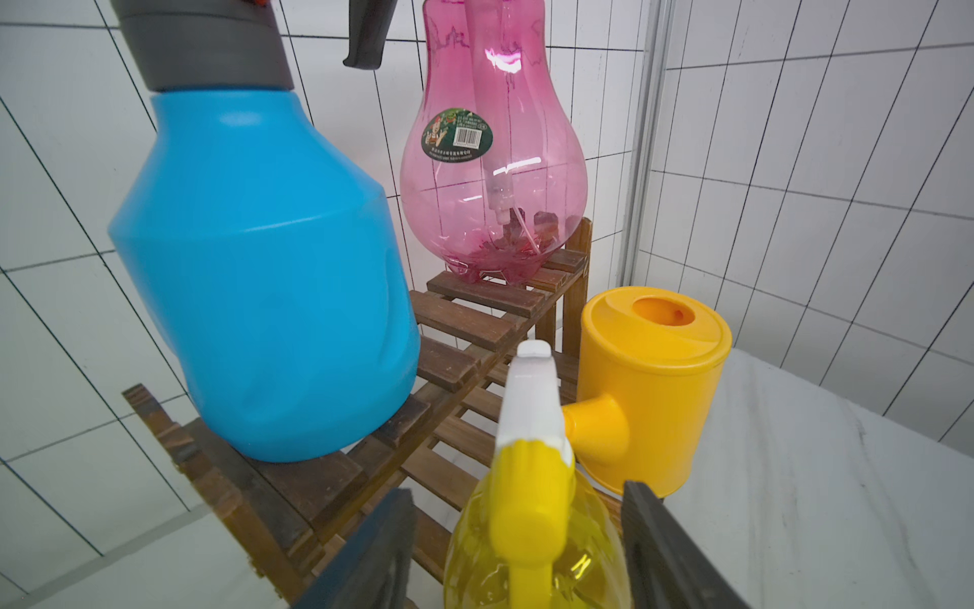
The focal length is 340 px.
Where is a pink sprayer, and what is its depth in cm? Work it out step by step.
Pixel: (495, 182)
Opposite edges: (407, 142), (578, 142)
Size in the image = 578 - 407 = 171 px
True size ≈ 10.9 cm
Distance = focal length * true size / size in the image = 340 * 10.9 / 171 = 21.7 cm
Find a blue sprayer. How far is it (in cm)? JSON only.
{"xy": [251, 233], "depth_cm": 10.0}
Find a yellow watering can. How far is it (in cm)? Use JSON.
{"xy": [654, 337], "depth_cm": 21.9}
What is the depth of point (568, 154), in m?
0.214
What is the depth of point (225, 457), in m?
0.140
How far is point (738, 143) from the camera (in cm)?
55.6
